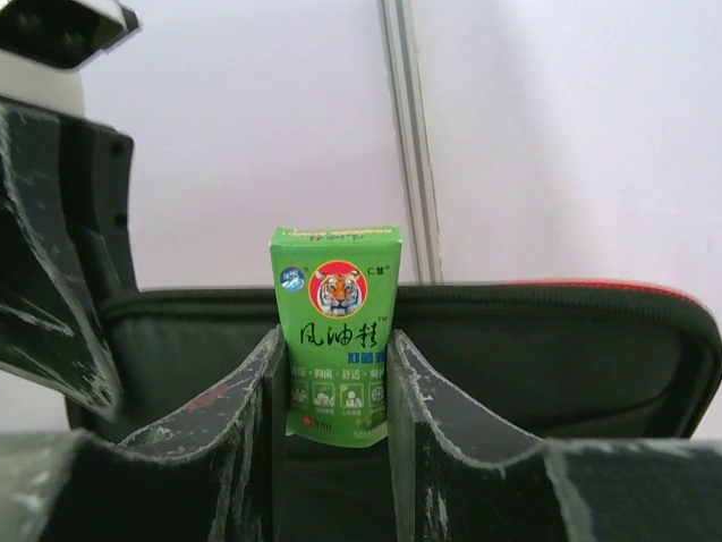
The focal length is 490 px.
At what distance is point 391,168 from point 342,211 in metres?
0.091

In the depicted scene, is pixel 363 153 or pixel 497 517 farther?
pixel 363 153

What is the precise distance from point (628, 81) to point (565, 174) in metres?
0.103

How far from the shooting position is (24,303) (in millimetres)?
188

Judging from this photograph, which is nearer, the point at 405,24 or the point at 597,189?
the point at 597,189

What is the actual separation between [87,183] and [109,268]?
38 mm

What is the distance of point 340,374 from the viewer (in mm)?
131

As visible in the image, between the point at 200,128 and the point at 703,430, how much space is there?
579 millimetres

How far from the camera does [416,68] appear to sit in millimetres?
630

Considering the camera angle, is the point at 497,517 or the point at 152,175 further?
the point at 152,175

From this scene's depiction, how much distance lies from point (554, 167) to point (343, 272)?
0.404 m

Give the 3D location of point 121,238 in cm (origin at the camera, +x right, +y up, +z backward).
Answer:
(-10.6, 1.4, -21.4)

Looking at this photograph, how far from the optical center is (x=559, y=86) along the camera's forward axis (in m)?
0.435

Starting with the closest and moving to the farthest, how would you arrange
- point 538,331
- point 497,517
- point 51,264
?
point 497,517
point 538,331
point 51,264

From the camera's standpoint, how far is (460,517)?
5.4cm

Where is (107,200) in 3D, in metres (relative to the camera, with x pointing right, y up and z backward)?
(-0.111, 0.031, -0.211)

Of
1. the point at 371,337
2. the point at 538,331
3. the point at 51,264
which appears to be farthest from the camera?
the point at 51,264

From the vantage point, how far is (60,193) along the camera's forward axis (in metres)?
0.210

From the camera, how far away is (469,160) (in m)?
0.594

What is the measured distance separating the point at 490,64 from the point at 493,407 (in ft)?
1.466

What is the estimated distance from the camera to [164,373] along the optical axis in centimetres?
18.6

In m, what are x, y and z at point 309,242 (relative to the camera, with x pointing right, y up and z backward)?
(-0.013, 0.007, -0.126)

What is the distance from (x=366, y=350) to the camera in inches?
5.10
